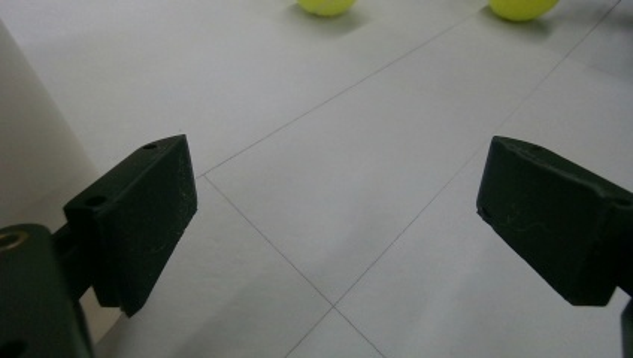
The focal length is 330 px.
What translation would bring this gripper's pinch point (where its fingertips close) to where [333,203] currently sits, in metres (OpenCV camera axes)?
(0.004, 0.017, 0.054)

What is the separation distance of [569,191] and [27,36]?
330 mm

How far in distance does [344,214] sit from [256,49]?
156mm

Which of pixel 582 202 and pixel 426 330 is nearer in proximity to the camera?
pixel 582 202

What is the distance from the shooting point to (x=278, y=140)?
18.5 cm

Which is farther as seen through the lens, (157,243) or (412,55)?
(412,55)

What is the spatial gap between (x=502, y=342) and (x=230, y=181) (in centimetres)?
13.8

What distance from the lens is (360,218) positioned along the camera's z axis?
6.20 inches

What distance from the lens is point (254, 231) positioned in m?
0.148

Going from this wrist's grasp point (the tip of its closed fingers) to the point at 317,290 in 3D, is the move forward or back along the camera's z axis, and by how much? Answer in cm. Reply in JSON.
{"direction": "forward", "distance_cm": 2.6}

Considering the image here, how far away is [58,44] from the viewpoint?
0.759 ft

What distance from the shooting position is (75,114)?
0.186 m

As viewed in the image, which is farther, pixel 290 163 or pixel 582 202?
pixel 290 163

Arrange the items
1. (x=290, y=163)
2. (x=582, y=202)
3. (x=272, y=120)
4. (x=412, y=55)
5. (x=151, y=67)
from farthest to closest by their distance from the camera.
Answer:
(x=412, y=55) > (x=151, y=67) > (x=272, y=120) > (x=290, y=163) > (x=582, y=202)

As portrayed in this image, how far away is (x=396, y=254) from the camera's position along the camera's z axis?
14.7cm

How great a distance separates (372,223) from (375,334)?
5.0cm

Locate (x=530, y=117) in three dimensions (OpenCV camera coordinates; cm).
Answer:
(14.8, -4.3, 22.3)

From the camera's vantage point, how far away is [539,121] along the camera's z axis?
220 mm

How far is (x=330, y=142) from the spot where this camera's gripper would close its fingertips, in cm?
8.3

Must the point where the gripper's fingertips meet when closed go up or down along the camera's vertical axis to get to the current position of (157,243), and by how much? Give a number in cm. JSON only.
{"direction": "down", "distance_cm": 2.0}

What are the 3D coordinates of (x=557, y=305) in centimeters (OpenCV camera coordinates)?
(10.5, 5.5, 13.9)

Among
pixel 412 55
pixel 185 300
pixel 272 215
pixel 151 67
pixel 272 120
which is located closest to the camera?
pixel 185 300

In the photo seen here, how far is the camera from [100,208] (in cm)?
6.0

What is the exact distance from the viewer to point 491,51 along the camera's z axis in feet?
0.908

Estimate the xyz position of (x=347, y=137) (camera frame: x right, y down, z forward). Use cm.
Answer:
(1.8, -2.5, 19.2)

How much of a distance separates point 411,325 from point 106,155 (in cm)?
16.6

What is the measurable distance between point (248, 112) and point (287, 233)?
0.285 ft
